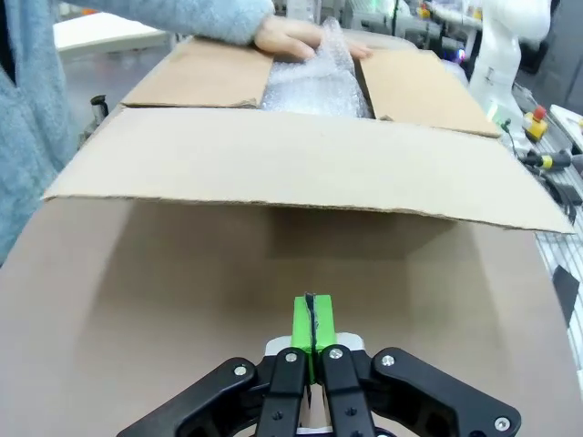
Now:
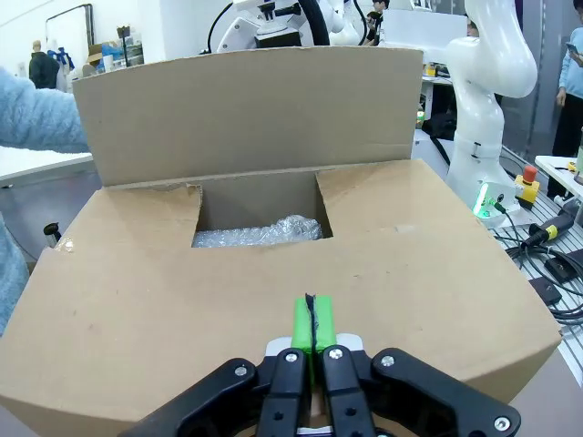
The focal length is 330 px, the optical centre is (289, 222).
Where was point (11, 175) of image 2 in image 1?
[72, 46]
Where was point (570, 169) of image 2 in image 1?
[580, 124]
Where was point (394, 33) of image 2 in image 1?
out of view
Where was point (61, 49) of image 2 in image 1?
out of view
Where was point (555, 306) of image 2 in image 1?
hidden
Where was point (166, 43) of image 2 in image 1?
out of view
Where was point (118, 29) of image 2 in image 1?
out of view
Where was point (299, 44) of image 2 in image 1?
out of view
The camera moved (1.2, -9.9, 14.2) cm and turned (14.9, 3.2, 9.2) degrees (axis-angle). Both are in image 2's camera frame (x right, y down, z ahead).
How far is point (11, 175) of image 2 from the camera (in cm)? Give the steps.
In image 1: (72, 46)
Lens distortion: too large to triangulate
Depth by eye ≈ 76.7 cm
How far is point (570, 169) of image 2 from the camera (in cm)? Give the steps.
In image 1: (580, 124)
Lens distortion: too large to triangulate
Depth by eye ≈ 74.4 cm
